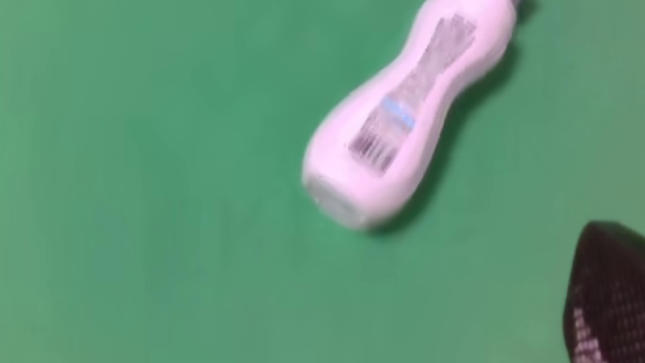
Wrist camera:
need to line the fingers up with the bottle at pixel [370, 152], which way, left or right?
right
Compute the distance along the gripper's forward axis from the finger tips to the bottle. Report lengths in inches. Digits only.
7.3
